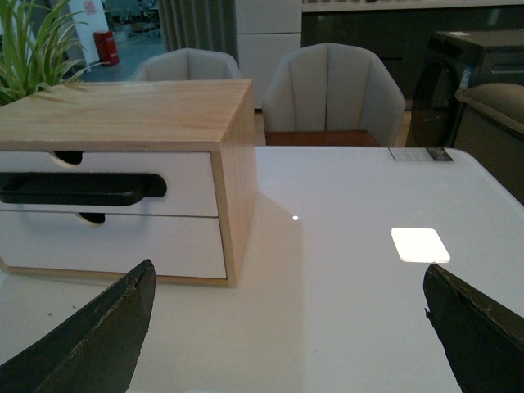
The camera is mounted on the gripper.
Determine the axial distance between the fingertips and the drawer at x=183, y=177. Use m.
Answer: about 0.236 metres
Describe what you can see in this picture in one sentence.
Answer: A small wooden unit with white drawer fronts and a black bar-shaped handle stands on a white table between two dark gripper fingers, with pale chairs, a green plant and a dark appliance behind.
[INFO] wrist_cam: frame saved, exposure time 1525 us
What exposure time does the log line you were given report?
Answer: 1525 us
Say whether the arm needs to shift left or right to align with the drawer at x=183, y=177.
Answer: left
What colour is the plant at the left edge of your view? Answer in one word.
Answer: Green
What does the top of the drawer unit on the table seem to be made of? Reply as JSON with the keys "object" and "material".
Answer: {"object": "top of the drawer unit", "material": "wood"}
